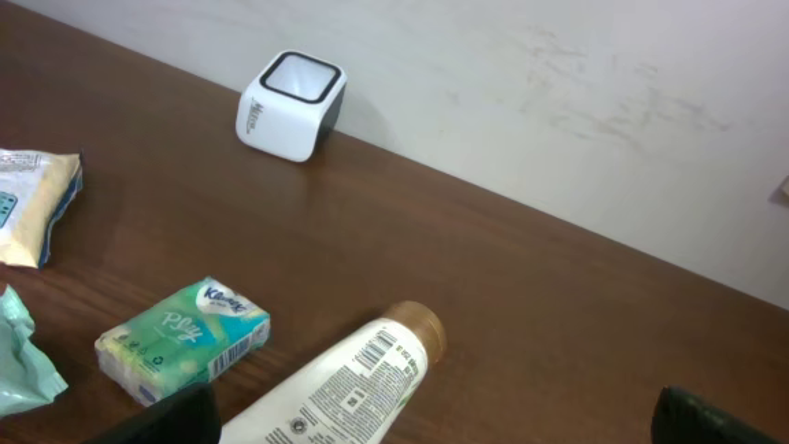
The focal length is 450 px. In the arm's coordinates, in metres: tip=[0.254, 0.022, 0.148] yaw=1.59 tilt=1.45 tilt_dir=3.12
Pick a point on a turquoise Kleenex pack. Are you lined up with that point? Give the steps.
Turquoise Kleenex pack: pixel (178, 344)
Going straight down, the gripper lands: below the image
Error right in the image ≈ -0.103 m
Error up in the image ≈ 0.109 m
Image right, in the arm's axes = (cos(yaw), sin(yaw)) = (cos(1.59), sin(1.59)) = (-0.019, 1.000)
Image up, in the arm's axes = (-sin(yaw), cos(yaw)) = (-1.000, -0.019)
Move = error right × image right + error up × image up = -0.103 × (-0.019, 1.000) + 0.109 × (-1.000, -0.019) = (-0.107, -0.105) m
Target = tip + move = (0.254, 0.022) + (-0.107, -0.105) = (0.147, -0.083) m
Length of the move = √((-0.107)² + (-0.105)²) = 0.150 m
Lined up (within 0.02 m)? 0.150 ≥ 0.02, so no
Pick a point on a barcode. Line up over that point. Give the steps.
Barcode: pixel (376, 348)
Going straight down, the gripper lands: below the image
Error right in the image ≈ -0.001 m
Error up in the image ≈ 0.123 m
Image right, in the arm's axes = (cos(yaw), sin(yaw)) = (cos(1.59), sin(1.59)) = (-0.019, 1.000)
Image up, in the arm's axes = (-sin(yaw), cos(yaw)) = (-1.000, -0.019)
Move = error right × image right + error up × image up = -0.001 × (-0.019, 1.000) + 0.123 × (-1.000, -0.019) = (-0.123, -0.003) m
Target = tip + move = (0.254, 0.022) + (-0.123, -0.003) = (0.131, 0.019) m
Length of the move = √((-0.123)² + (-0.003)²) = 0.123 m
Lined up before the move (within 0.02 m)? 0.123 ≥ 0.02, so no
